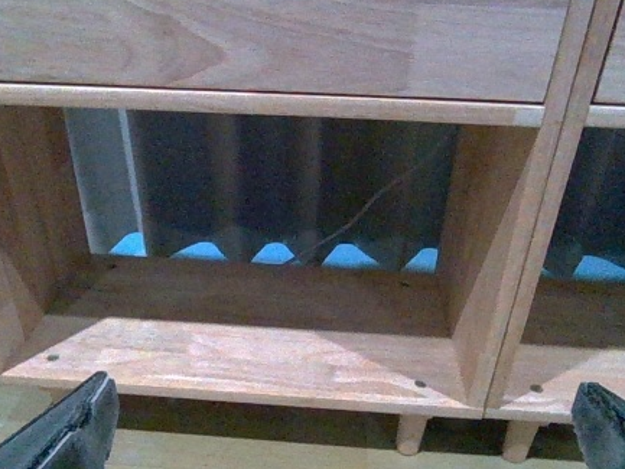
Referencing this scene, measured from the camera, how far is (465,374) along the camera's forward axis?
0.676 meters

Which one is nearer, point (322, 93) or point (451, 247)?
point (322, 93)

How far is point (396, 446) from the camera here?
0.762m

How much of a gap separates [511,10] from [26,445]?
45.8 centimetres

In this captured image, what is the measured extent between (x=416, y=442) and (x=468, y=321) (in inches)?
7.20

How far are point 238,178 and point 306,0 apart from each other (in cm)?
45.4

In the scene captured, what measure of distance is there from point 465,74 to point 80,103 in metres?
0.321

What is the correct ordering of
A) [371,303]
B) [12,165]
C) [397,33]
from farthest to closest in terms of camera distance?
[371,303], [12,165], [397,33]

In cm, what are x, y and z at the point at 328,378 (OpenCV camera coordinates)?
(1.9, 17.7, 69.6)

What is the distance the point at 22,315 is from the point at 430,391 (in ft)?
1.686

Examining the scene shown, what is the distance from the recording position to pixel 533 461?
2.474ft

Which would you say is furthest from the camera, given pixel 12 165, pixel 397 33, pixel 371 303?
pixel 371 303

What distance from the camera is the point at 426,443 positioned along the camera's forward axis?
0.773 metres

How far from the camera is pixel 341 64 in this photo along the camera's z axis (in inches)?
18.33

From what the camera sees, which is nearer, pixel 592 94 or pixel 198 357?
pixel 592 94

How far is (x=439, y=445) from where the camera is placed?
0.771 metres

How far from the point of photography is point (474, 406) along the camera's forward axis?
64.3 cm

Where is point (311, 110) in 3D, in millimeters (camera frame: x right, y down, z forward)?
(-2, -102, 485)

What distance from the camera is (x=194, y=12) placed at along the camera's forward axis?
1.490ft

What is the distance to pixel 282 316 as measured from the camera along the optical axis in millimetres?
793

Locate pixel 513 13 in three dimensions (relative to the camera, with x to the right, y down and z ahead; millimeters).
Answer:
(149, -164, 446)

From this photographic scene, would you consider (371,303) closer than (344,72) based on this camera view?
No

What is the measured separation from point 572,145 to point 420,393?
335mm
